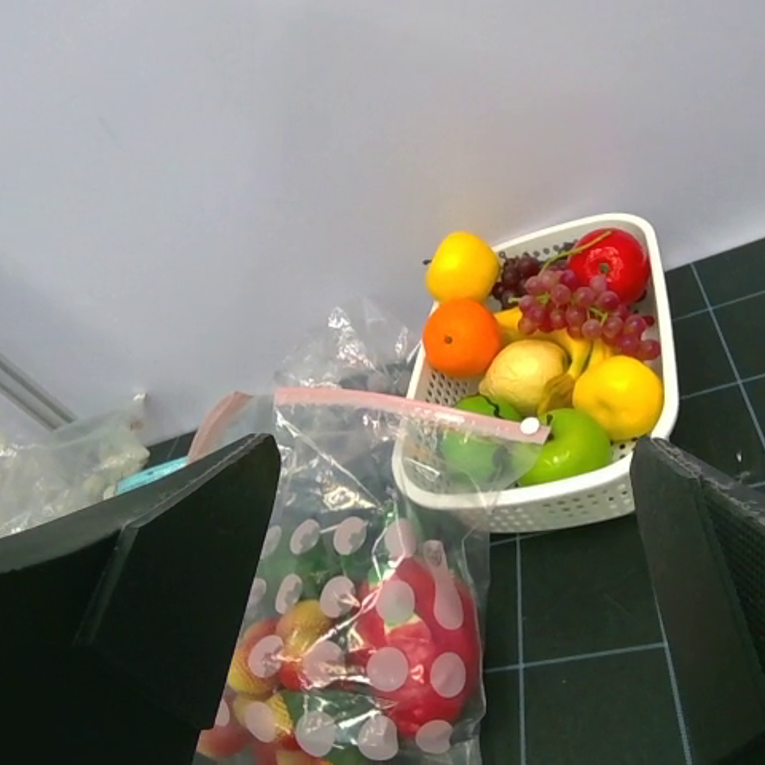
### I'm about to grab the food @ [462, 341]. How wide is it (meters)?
0.074

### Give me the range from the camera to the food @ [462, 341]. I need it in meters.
0.576

